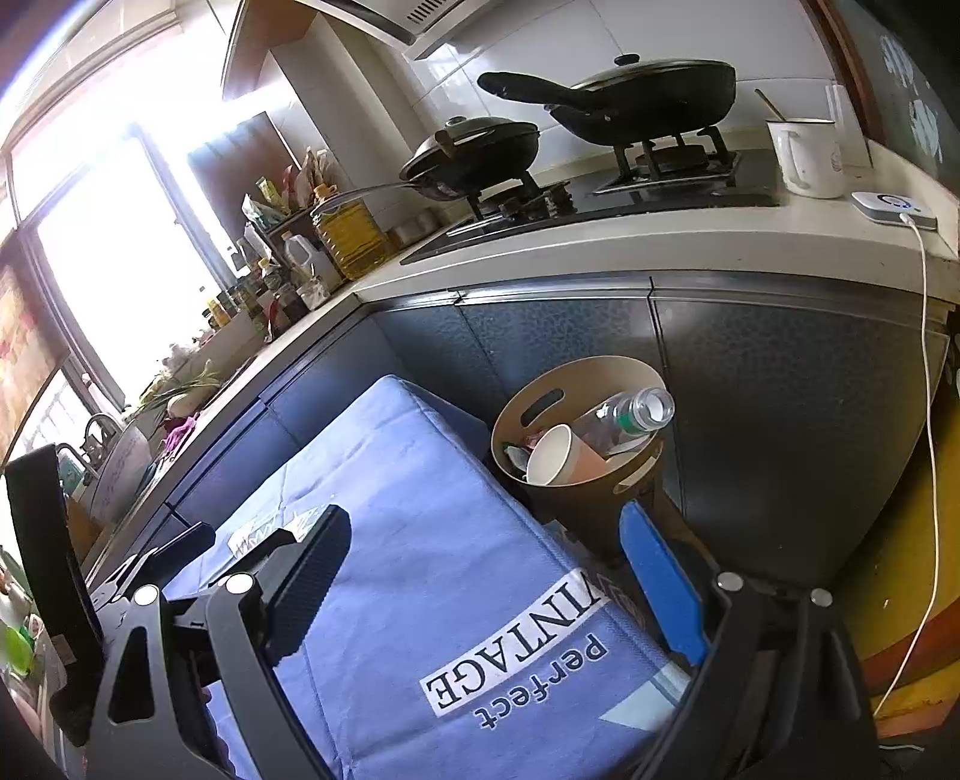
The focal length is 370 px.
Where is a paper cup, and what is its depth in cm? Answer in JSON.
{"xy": [561, 459], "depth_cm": 37.5}
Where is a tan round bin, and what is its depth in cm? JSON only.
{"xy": [588, 507], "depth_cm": 37.6}
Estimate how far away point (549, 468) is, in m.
0.385
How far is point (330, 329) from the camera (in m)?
0.893
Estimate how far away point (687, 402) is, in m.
0.453
